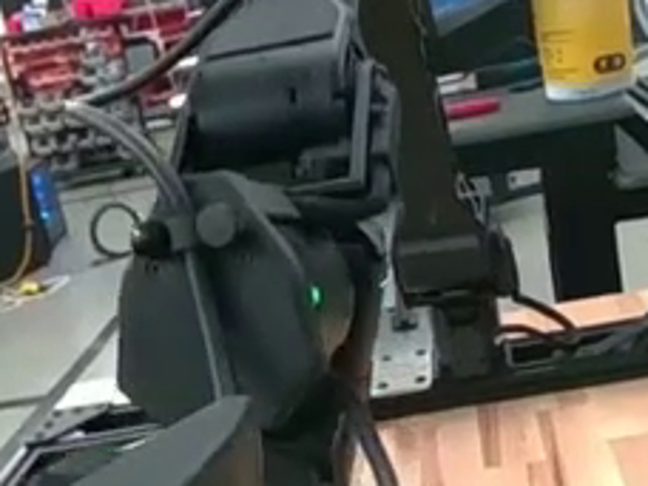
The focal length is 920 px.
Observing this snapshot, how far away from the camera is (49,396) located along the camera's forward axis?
3.223 metres

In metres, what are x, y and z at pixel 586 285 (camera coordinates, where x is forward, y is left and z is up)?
(1.063, -0.310, -0.050)

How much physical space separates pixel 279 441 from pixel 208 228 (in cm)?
8.2

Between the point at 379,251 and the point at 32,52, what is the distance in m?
5.329

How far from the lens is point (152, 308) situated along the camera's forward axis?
10.81 inches

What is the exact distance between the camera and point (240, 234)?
0.270 m

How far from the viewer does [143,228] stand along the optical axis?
11.35 inches

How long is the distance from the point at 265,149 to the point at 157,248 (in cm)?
8.0

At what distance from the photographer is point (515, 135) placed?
1011mm

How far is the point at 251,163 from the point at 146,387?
10.4 cm

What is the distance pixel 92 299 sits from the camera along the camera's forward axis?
13.857 ft

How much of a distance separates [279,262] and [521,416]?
1.520 ft

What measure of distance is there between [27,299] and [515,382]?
4026mm

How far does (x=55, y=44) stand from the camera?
17.451 feet

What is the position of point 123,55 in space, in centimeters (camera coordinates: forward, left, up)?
(538.7, 113.3, 107.0)

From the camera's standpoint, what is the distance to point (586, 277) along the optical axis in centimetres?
105.9

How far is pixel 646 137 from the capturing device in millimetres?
1078

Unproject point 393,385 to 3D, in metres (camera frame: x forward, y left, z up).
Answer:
(0.737, -0.057, -0.114)
